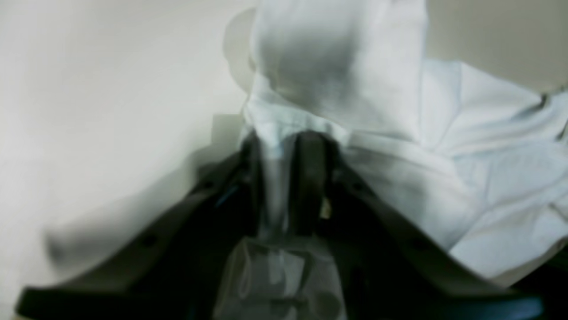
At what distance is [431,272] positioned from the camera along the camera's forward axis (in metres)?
0.05

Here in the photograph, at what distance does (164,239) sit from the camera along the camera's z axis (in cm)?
6.1
